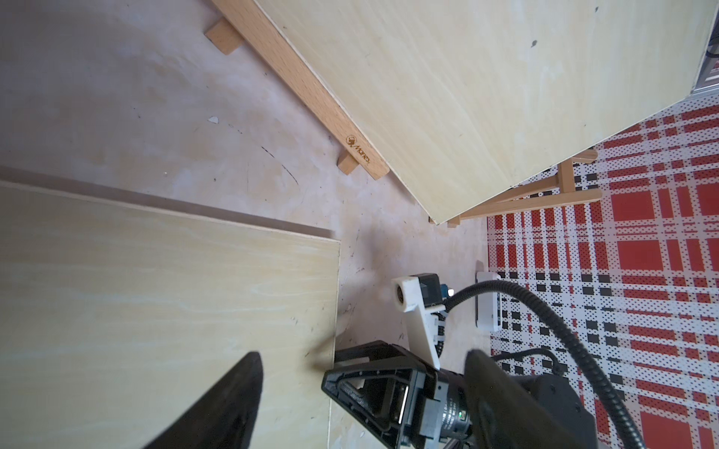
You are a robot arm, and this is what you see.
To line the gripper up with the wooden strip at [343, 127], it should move 1.9 centimetres left and 5.6 centimetres up.
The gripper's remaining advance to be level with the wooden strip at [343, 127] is 18.4 centimetres.
